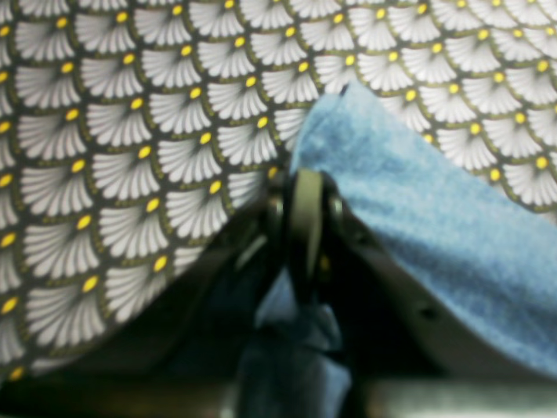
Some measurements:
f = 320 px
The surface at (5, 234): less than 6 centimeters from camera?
no
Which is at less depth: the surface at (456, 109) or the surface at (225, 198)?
the surface at (225, 198)
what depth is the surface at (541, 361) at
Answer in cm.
around 12.0 centimeters
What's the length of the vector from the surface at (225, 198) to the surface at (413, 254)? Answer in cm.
around 8.5 centimeters
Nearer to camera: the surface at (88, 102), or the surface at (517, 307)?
the surface at (517, 307)
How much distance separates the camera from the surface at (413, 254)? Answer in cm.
around 12.6 centimeters
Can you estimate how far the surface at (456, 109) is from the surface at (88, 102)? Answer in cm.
around 19.0 centimeters
